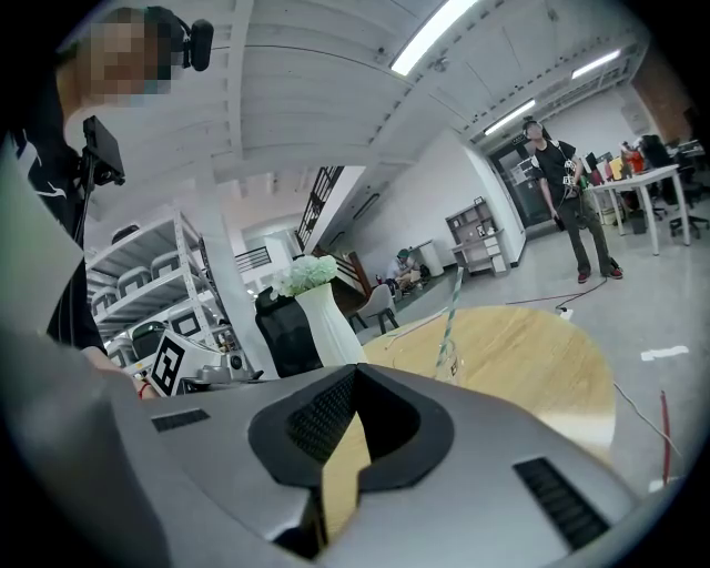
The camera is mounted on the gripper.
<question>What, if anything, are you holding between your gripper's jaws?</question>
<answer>Nothing</answer>
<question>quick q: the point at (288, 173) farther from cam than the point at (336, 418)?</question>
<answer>Yes</answer>
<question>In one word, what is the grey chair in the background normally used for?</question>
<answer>Sitting</answer>
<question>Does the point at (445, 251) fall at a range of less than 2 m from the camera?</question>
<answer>No</answer>
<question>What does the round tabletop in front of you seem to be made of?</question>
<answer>Light-coloured wood</answer>
